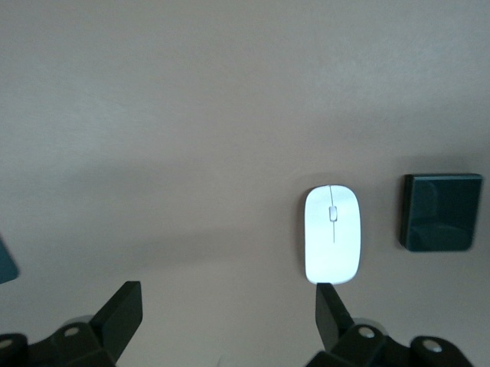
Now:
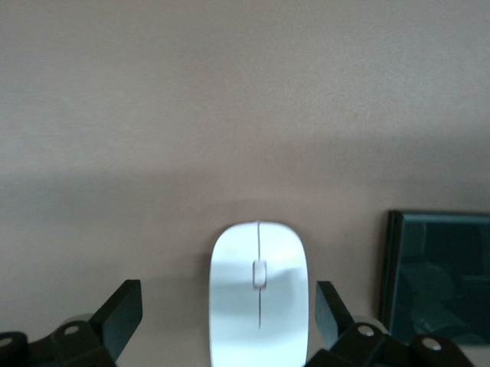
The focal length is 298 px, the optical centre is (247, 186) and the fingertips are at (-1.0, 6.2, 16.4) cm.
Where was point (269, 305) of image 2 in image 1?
[339, 231]
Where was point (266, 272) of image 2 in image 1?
[336, 212]
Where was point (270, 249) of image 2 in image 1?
[338, 199]
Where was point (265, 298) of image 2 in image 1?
[336, 226]
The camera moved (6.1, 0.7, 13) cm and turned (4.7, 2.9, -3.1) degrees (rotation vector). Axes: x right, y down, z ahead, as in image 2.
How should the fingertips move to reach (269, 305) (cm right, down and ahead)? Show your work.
Match in image 1: (339, 231)
Lens distortion: small
Without the rotation = (339, 231) rotated by (-4.7, -2.9, 3.1) degrees = (321, 260)
Shift in x = 321 - 269 = 52 px
Pixels from centre = 321 - 247 = 74 px
Depth = (focal length * move right - pixels from centre * move ahead) / shift = (298 * 6.1 - 74 * 13) / 52 = (1817.8 - 962) / 52 = 855.8 / 52 = 16.5 cm
Right of the camera = (x - centre x) * depth / focal length = (269 - 247) * 16.5 / 298 = 1.2 cm
Down from the camera = (y - centre y) * depth / focal length = (305 - 186) * 16.5 / 298 = 6.6 cm
Offset = (right, down, depth) - fingertips = (1.2, 6.6, 16.5) - (-1.0, 6.2, 16.4) = (2.2, 0.4, 0.1) cm
Would the fingertips close on that exact spot? maybe
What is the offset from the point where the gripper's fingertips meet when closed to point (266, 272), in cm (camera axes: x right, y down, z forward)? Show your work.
Match in image 1: (336, 212)
Lens distortion: small
Without the rotation = (336, 212) rotated by (-4.7, -2.9, 3.1) degrees = (319, 241)
Shift in x = 319 - 266 = 53 px
Pixels from centre = 319 - 247 = 72 px
Depth = (focal length * move right - pixels from centre * move ahead) / shift = (298 * 6.1 - 72 * 13) / 53 = (1817.8 - 936) / 53 = 881.8 / 53 = 16.6 cm
Right of the camera = (x - centre x) * depth / focal length = (266 - 247) * 16.6 / 298 = 1.1 cm
Down from the camera = (y - centre y) * depth / focal length = (272 - 186) * 16.6 / 298 = 4.8 cm
Offset = (right, down, depth) - fingertips = (1.1, 4.8, 16.6) - (-1.0, 6.2, 16.4) = (2.1, -1.4, 0.2) cm
Would the fingertips close on that exact spot? maybe
